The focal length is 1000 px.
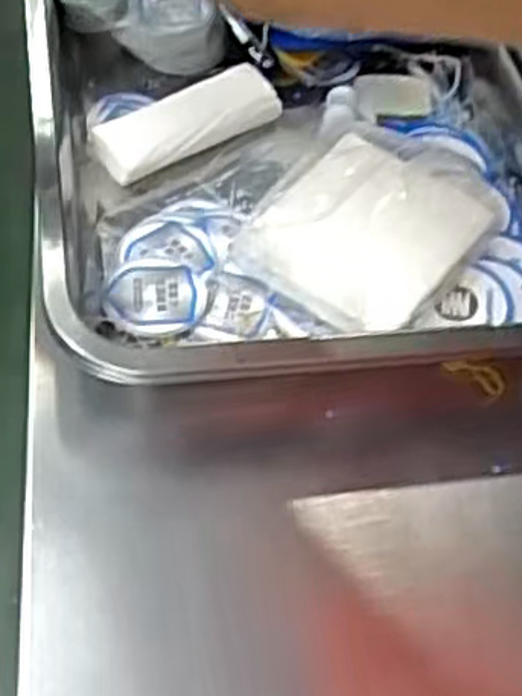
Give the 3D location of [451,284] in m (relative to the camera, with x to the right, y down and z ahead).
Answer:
(0.088, -0.031, 0.475)

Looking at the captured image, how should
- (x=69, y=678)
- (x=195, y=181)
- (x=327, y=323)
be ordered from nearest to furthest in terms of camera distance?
(x=69, y=678), (x=327, y=323), (x=195, y=181)

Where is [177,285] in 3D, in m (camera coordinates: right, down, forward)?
(-0.040, -0.030, 0.475)

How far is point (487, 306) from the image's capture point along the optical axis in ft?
1.568

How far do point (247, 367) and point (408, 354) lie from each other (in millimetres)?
69

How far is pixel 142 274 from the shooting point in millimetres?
476

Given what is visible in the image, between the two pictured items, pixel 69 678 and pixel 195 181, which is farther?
pixel 195 181

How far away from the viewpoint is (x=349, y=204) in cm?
45.3

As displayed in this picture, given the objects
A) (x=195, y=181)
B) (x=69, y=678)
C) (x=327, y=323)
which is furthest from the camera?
(x=195, y=181)

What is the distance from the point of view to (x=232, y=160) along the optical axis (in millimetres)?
537

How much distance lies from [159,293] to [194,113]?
114 millimetres

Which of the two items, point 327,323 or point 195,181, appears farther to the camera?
point 195,181

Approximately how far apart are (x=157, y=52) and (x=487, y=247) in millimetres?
214

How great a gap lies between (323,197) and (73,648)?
22.7cm

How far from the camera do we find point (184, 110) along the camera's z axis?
525 millimetres

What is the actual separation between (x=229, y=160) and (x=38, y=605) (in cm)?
25.5

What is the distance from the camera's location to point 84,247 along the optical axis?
0.503 metres

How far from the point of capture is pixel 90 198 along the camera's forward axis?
20.25 inches

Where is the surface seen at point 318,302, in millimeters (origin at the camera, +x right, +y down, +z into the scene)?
(26, -22, 465)

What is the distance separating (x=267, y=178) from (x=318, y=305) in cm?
9.8

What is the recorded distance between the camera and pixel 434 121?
22.34 inches

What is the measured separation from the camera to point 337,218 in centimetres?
45.0
